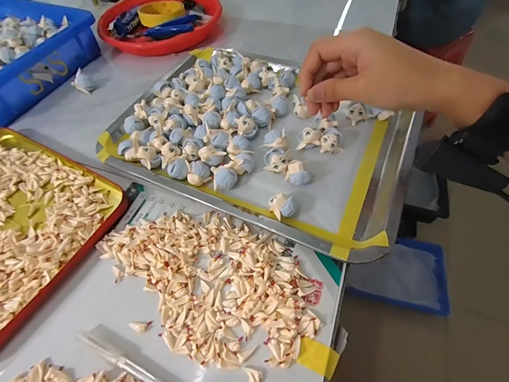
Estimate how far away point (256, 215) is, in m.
0.324
